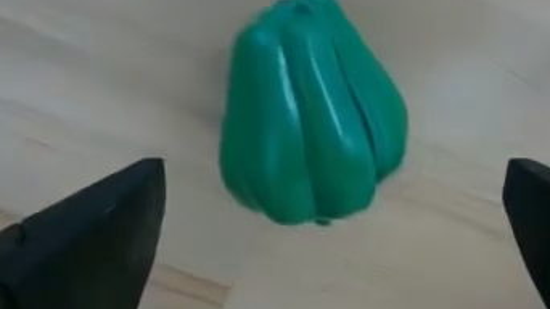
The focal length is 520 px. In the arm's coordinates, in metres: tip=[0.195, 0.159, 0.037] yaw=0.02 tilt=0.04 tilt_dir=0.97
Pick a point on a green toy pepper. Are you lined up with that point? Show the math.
Green toy pepper: pixel (316, 113)
Where the gripper would land: (344, 171)
Error right in the image ≈ -0.006 m
Error up in the image ≈ 0.013 m
Image right, in the arm's axes = (cos(yaw), sin(yaw)) = (cos(0.02), sin(0.02)) = (1.000, 0.020)
Image up, in the arm's axes = (-sin(yaw), cos(yaw)) = (-0.020, 1.000)
Move = error right × image right + error up × image up = -0.006 × (1.000, 0.020) + 0.013 × (-0.020, 1.000) = (-0.006, 0.013) m
Goal = tip + move = (0.195, 0.159) + (-0.006, 0.013) = (0.189, 0.172) m
Length of the move = √((-0.006)² + 0.013²) = 0.014 m
Lined up (within 0.02 m)? 0.014 < 0.02, so yes
